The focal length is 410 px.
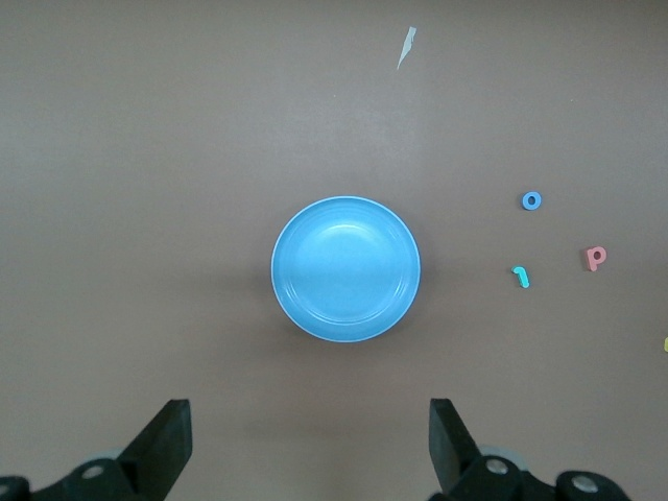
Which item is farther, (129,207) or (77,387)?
(77,387)

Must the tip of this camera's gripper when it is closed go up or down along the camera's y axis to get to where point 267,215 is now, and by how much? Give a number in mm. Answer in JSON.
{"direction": "up", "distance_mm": 116}

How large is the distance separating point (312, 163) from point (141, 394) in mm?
417

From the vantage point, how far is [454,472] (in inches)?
4.64

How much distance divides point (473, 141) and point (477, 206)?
0.282ft

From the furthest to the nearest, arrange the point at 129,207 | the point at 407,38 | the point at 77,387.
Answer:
the point at 77,387 → the point at 129,207 → the point at 407,38

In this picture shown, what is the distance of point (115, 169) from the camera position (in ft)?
1.772

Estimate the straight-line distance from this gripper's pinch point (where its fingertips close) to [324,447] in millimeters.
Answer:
492

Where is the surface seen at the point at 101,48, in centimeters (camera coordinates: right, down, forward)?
(-30.3, -26.6, 51.6)

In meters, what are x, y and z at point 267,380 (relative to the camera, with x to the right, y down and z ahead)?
(-0.101, 0.182, 0.586)

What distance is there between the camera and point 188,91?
1.719 feet

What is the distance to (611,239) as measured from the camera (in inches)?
21.80

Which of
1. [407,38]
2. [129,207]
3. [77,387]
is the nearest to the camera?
[407,38]

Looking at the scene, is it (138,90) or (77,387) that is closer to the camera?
(138,90)

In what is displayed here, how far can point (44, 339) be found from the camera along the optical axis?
578 mm

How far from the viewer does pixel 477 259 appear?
0.559 m

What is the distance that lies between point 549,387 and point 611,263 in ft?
0.649

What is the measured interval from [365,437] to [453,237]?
12.65 inches

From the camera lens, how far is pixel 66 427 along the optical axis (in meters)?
0.598

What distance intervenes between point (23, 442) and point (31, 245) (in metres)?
0.300

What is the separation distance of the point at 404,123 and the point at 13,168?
528mm

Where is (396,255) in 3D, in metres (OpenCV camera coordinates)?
(0.079, 0.000, 0.548)

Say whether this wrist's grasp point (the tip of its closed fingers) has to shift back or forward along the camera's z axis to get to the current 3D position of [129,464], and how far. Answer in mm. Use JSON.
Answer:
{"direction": "back", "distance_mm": 52}

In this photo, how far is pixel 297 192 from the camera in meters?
0.544

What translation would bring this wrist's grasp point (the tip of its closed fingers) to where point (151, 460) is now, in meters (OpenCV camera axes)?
(-0.044, -0.002, -0.046)

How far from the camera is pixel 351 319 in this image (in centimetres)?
56.0

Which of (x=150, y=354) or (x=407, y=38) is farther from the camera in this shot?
(x=150, y=354)
